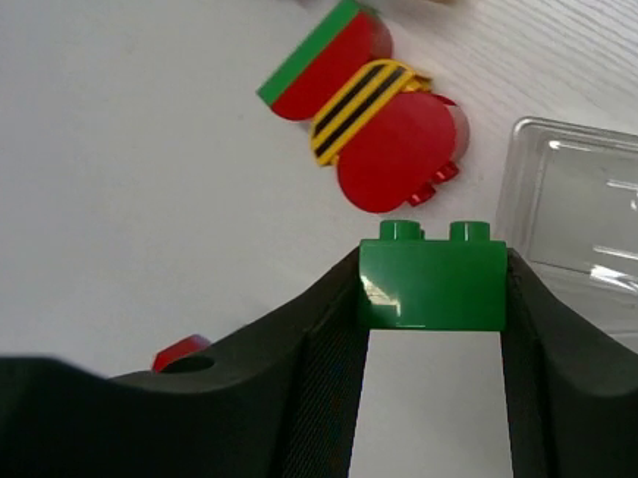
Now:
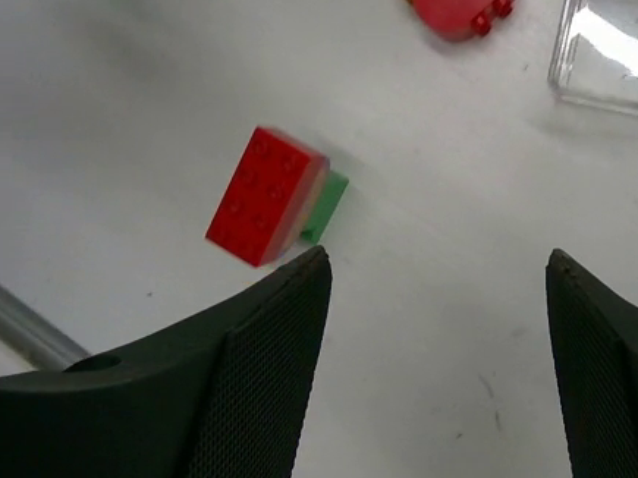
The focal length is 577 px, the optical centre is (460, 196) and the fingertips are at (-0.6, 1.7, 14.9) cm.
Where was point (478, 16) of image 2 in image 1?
[415, 193]
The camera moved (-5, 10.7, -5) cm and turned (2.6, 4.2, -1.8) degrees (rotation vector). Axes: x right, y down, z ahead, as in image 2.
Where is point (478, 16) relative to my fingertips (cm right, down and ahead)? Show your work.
In image 1: (415, 193)
Lens distortion: small
With the camera's turn undone = (415, 193) rotated by (-2.6, -4.2, 1.8) degrees = (372, 217)
Shift in y = 217 - 16 = 201 px
Pixels from centre = 217 - 196 = 21 px
Depth = (focal length * move down - pixels from centre * move ahead) / shift = (577 * 10.7 - 21 * (-5)) / 201 = (6173.9 - (-105)) / 201 = 6278.9 / 201 = 31.2 cm
Right of the camera = (x - centre x) * depth / focal length = (478 - 460) * 31.2 / 577 = 1.0 cm
Down from the camera = (y - centre y) * depth / focal length = (16 - 196) * 31.2 / 577 = -9.7 cm
Offset = (right, down, depth) - fingertips = (1.0, -9.7, 31.2) - (-0.6, 1.7, 14.9) = (1.6, -11.4, 16.3) cm
Between the fingers? no
